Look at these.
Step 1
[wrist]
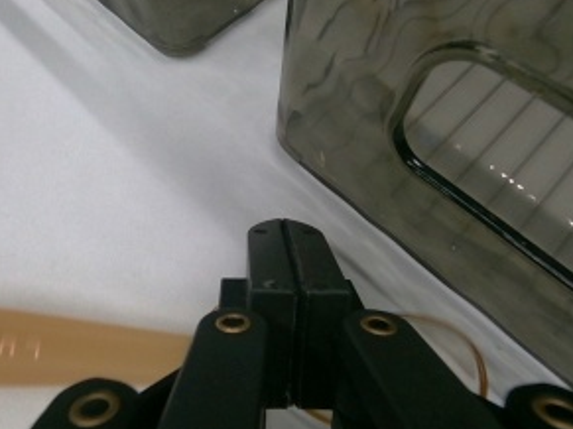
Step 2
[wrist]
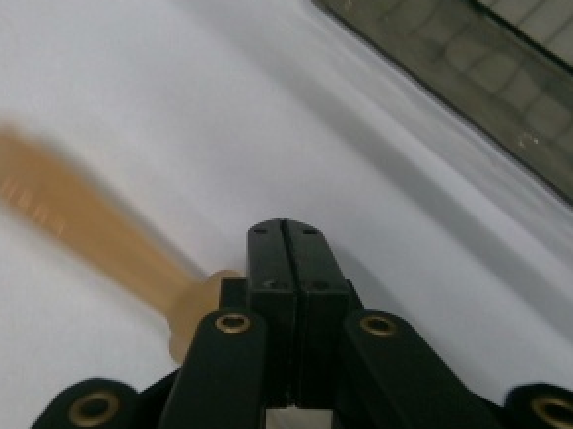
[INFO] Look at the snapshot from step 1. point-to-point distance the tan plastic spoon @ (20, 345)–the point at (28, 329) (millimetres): 4
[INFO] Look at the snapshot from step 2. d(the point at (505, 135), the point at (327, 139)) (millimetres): 48
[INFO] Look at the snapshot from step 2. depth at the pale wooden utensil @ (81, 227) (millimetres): 111
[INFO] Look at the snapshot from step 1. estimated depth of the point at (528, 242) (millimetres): 88
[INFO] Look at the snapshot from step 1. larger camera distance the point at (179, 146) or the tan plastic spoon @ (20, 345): point at (179, 146)
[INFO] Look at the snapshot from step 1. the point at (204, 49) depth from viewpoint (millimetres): 142
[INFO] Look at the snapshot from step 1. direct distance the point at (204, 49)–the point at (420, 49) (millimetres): 88
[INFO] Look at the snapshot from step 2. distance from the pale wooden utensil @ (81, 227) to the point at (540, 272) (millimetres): 123
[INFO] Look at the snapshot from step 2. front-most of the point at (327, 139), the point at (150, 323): point at (150, 323)
